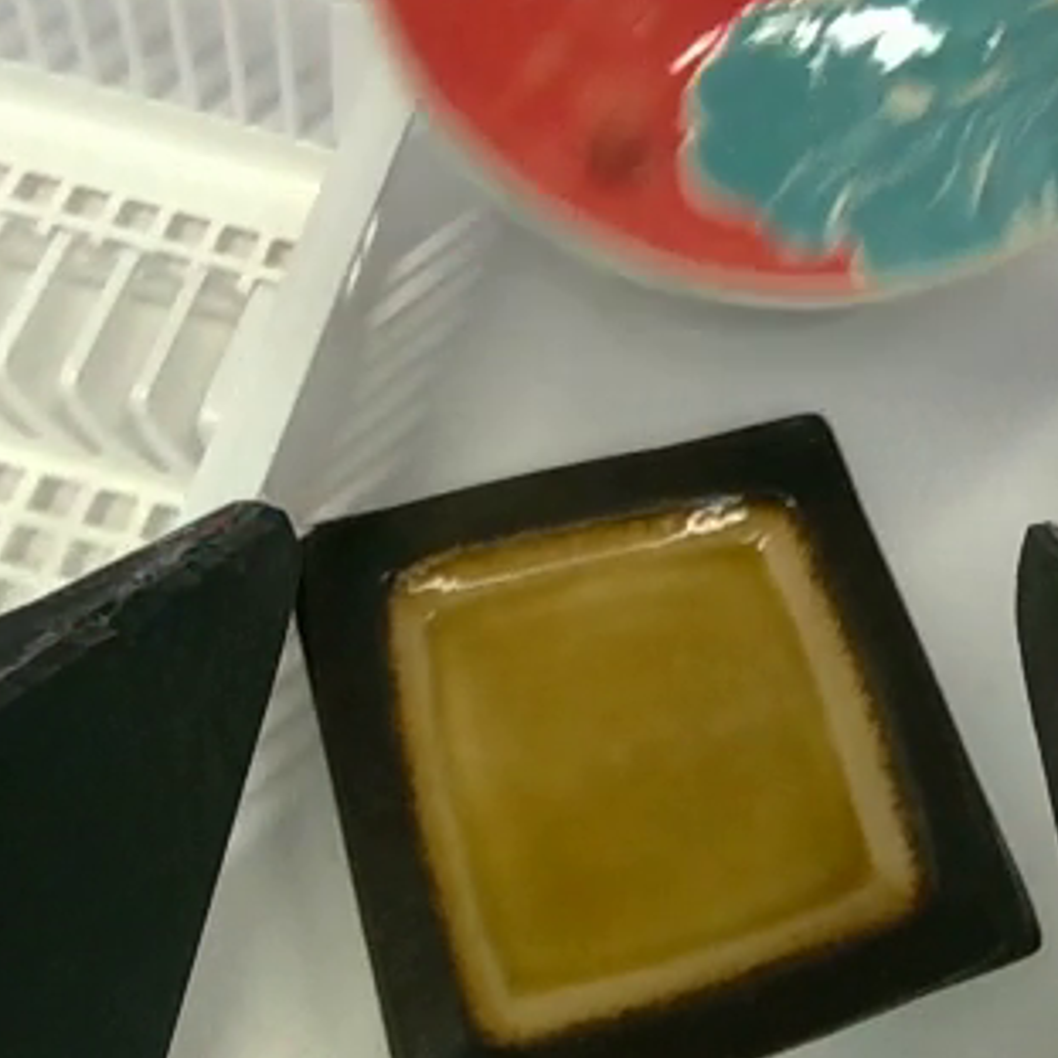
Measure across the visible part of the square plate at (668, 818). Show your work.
Actual size ≈ 20.1 cm
Edges: (351, 865), (920, 649)
Size in pixels = √((920 - 351)² + (865 - 649)²) = 609 px
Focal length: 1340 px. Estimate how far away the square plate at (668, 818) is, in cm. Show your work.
Depth = focal length · actual size / size in pixels = 1340 · 20.1 / 609 = 44.2 cm
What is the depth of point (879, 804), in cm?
44.8
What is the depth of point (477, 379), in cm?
52.1
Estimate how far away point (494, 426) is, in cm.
51.3
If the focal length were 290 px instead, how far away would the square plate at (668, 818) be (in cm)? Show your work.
Depth = focal length · actual size / size in pixels = 290 · 20.1 / 609 = 9.6 cm
